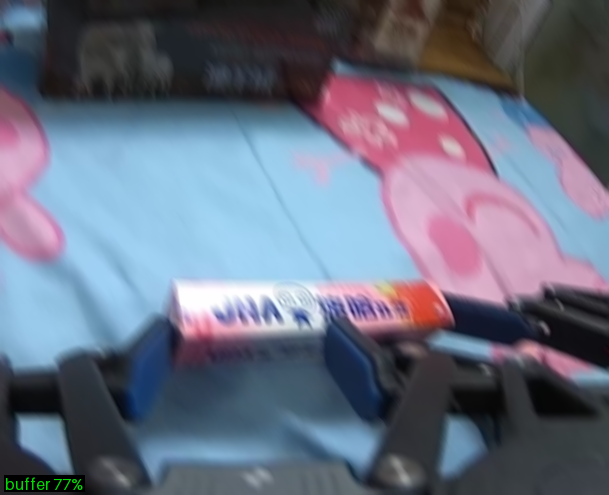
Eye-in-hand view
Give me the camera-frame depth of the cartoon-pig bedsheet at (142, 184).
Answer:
About 0.230 m from the camera.
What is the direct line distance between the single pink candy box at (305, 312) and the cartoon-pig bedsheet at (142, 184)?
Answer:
Looks like 0.118 m.
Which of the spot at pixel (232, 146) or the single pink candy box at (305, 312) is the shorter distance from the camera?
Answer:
The single pink candy box at (305, 312) is closer to the camera.
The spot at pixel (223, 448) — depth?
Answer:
Approximately 0.160 m.
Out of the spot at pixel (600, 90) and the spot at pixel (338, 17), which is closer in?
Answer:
Looks like the spot at pixel (338, 17).
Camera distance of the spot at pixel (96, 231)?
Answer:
Roughly 0.200 m from the viewpoint.
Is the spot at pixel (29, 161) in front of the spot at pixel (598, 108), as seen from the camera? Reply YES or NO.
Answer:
YES.
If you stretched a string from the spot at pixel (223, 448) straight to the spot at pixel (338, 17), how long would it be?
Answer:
They're about 0.271 m apart.
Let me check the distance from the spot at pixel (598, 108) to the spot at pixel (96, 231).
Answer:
I'd say 0.666 m.
